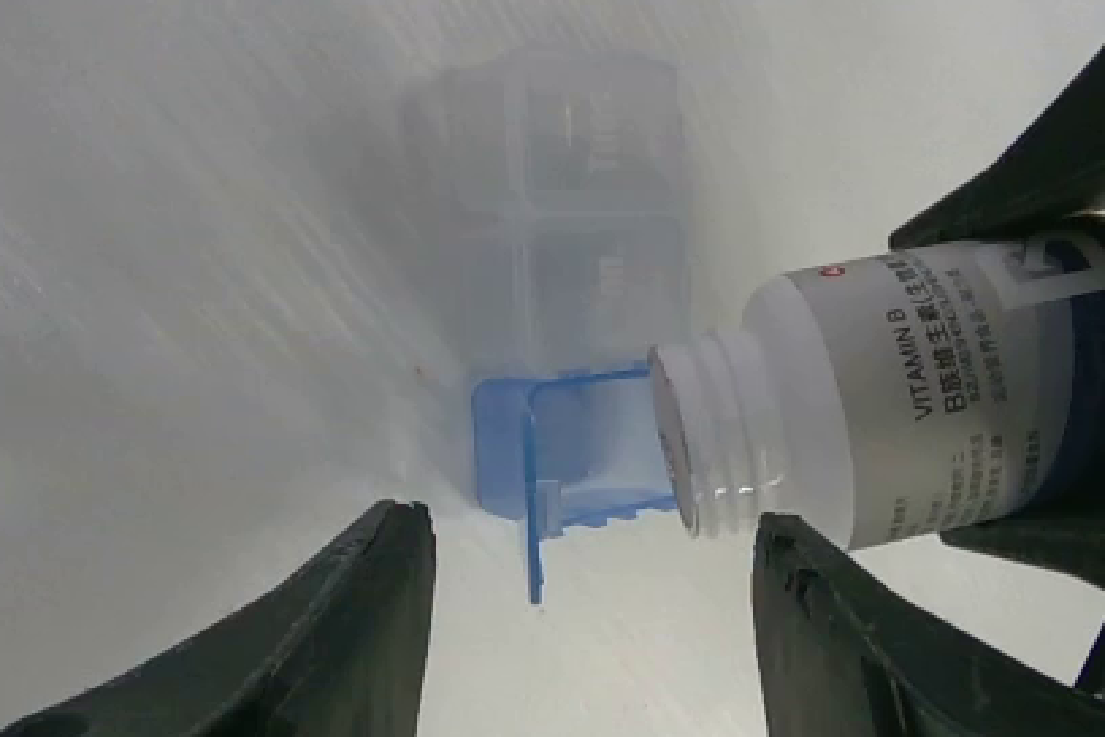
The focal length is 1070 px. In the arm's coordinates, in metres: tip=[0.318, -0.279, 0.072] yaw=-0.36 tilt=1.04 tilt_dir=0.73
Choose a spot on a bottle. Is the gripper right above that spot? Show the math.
Bottle: pixel (933, 388)
Going straight down, the gripper lands at: (395, 499)
Error right in the image ≈ 0.052 m
Error up in the image ≈ 0.021 m
Image right, in the arm's axes = (cos(yaw), sin(yaw)) = (cos(-0.36), sin(-0.36)) = (0.936, -0.352)
Image up, in the arm's axes = (-sin(yaw), cos(yaw)) = (0.352, 0.936)
Move = error right · image right + error up · image up = 0.052 · (0.936, -0.352) + 0.021 · (0.352, 0.936) = (0.056, 0.001) m
Goal = tip + move = (0.318, -0.279) + (0.056, 0.001) = (0.374, -0.278) m
Distance to move = √(0.056² + 0.001²) = 0.056 m
Lined up (within 0.02 m)? 0.056 ≥ 0.02, so no
